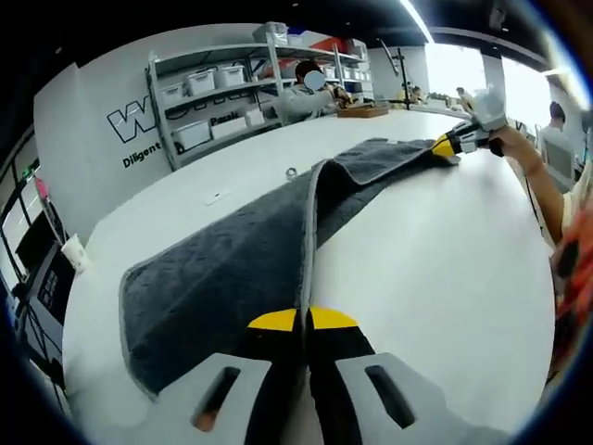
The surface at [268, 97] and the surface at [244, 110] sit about 64.9 cm from each other.
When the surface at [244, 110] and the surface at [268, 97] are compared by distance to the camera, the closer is the surface at [244, 110].
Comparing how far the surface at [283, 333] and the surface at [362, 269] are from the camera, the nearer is the surface at [283, 333].
